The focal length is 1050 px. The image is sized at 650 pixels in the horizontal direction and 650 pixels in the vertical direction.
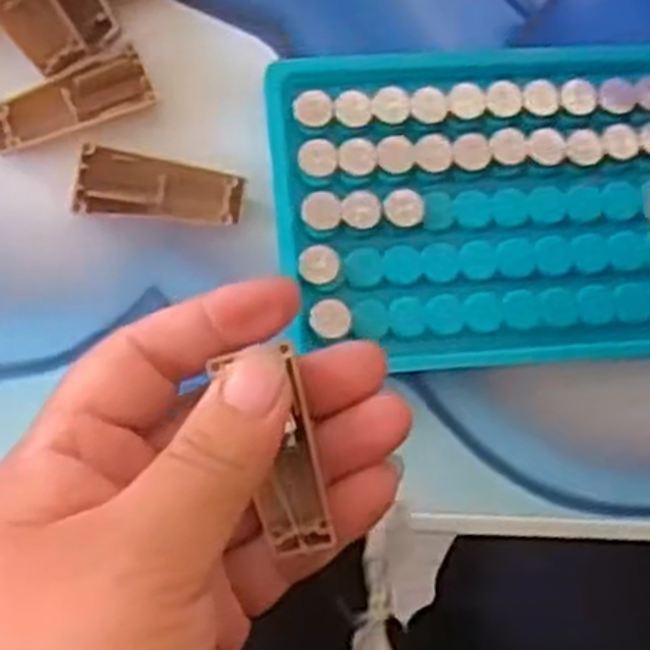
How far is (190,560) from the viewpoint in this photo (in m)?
0.212

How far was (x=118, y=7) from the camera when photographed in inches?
12.21

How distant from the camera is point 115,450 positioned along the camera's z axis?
23.8 cm

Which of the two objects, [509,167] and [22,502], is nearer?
[22,502]

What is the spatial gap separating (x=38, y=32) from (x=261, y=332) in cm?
12.0

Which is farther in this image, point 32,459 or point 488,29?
point 488,29

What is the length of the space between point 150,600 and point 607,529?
0.166m

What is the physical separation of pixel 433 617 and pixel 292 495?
0.868 feet

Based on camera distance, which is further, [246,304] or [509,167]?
[509,167]

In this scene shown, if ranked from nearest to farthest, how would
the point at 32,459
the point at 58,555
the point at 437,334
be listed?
the point at 58,555
the point at 32,459
the point at 437,334

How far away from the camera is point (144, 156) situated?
0.304 metres

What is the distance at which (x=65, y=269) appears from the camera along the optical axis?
30.4cm

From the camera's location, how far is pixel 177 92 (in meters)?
0.311

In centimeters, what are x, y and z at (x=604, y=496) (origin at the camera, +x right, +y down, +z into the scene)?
(8.5, 5.2, 32.5)

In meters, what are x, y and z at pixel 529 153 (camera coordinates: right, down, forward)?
(0.061, -0.051, 0.314)

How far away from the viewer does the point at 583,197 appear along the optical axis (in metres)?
0.319

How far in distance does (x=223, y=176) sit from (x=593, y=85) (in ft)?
0.379

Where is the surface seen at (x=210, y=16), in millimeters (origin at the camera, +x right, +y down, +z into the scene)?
(-35, -95, 320)

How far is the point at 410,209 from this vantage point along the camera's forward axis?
306mm

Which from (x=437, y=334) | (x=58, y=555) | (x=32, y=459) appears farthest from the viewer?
(x=437, y=334)

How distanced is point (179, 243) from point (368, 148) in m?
0.062

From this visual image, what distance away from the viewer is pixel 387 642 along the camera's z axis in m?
0.272

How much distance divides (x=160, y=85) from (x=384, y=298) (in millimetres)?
92
